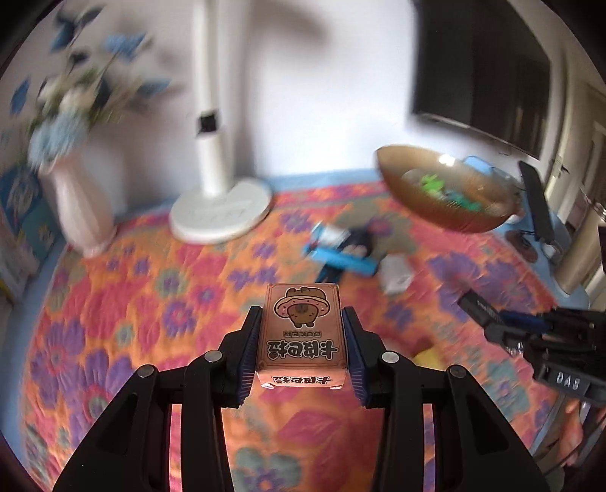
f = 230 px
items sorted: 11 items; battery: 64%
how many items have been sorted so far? 11 items have been sorted so far.
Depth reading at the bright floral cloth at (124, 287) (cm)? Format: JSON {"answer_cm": 21.3}
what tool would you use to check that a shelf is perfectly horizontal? a spirit level
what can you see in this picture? a small box in a gripper, a floral cloth, a bowl, a vase of flowers, a white stand and a dark screen
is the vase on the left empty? no, the vase has blue and white flowers in it.
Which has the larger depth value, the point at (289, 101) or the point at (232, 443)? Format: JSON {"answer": "point at (289, 101)"}
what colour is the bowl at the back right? brown
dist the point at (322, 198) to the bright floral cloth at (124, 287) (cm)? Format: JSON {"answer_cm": 30.6}
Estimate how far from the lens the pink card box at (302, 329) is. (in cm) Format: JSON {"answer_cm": 10.1}
